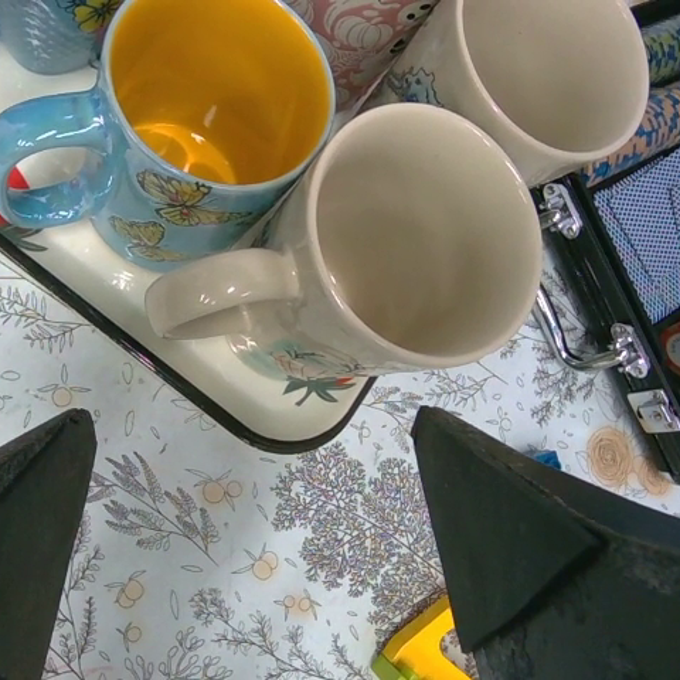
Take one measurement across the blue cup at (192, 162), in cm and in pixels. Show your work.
Actual size ≈ 7.8 cm
Opposite edges: (101, 61), (250, 226)
Size in the image = √((250 − 101)² + (226 − 61)²) = 222 px
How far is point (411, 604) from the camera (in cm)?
34.0
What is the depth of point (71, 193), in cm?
27.3
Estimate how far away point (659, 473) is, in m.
0.41
